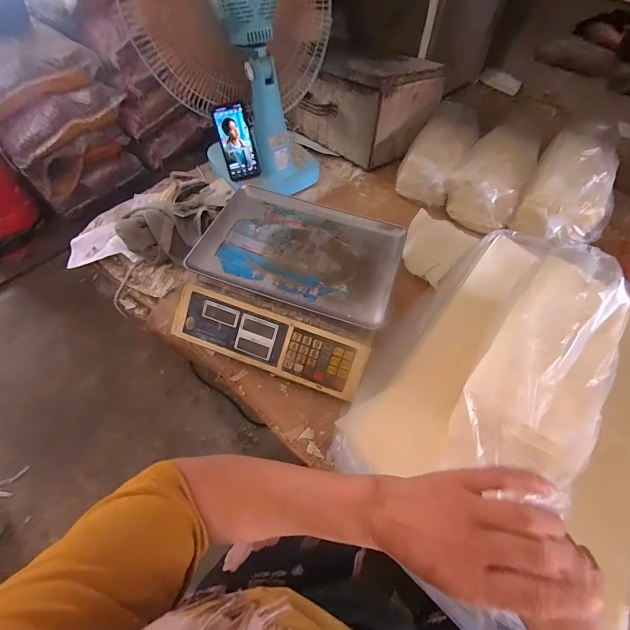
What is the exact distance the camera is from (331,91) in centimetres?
83.3

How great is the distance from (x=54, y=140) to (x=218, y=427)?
1163 mm

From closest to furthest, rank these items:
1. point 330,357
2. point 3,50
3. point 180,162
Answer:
point 330,357, point 3,50, point 180,162

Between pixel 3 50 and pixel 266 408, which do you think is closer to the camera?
pixel 266 408

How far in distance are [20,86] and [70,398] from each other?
983 mm

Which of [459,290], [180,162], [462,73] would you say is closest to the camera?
[459,290]

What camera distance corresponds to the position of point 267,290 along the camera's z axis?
0.542 m

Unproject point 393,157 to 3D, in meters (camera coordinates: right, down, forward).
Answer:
(0.211, -0.423, 0.891)

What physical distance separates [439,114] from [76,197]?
4.587ft

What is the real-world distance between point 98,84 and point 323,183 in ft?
3.306

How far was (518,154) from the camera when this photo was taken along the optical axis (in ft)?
2.304

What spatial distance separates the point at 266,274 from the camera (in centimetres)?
55.3

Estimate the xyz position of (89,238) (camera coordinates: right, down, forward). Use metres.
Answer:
(-0.524, -0.177, 0.771)

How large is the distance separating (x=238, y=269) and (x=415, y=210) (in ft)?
1.544

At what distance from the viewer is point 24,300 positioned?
116.9cm

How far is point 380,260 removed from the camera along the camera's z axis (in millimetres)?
576

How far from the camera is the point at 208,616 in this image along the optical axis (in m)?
0.195

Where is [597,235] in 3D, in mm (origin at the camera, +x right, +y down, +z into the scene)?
(551, -154, 647)

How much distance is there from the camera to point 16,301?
3.833 feet

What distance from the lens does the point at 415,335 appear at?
58.4 centimetres

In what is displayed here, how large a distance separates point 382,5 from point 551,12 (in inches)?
22.53

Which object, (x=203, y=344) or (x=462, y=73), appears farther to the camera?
(x=462, y=73)

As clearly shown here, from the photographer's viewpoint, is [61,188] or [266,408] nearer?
[266,408]
